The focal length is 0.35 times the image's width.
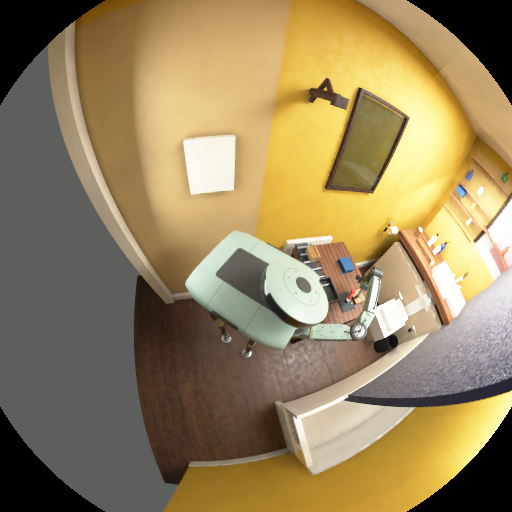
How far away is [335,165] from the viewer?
0.902 metres

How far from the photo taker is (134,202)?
81.7 cm

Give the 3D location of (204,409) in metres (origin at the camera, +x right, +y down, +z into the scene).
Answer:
(-0.489, 1.457, 1.209)

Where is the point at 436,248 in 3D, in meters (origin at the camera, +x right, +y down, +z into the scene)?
(2.135, -0.089, 1.345)

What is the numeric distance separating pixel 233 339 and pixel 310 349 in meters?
0.819

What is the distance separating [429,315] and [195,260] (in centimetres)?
238.9

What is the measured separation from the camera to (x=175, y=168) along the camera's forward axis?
746 mm

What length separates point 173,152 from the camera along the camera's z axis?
2.213 feet

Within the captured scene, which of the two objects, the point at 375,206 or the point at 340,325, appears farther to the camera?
the point at 375,206

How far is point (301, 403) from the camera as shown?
41.35 inches

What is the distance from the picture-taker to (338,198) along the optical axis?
117.4 cm

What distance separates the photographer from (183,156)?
708 millimetres

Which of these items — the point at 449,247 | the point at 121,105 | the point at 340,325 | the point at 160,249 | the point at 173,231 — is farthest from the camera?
the point at 449,247

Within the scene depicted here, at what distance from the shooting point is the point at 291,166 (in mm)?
897

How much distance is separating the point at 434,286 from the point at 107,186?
2.719m

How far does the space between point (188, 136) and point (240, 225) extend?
0.678 m

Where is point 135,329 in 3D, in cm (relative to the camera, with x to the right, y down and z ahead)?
(-134.2, 81.9, 156.3)

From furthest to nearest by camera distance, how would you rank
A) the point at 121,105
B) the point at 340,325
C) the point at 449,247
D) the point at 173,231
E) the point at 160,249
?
the point at 449,247, the point at 160,249, the point at 173,231, the point at 340,325, the point at 121,105

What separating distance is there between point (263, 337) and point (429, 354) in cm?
129.5

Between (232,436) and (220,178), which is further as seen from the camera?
(232,436)

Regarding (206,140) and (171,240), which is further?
(171,240)

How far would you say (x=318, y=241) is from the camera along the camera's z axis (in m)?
1.514

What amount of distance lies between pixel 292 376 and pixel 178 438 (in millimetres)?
1356
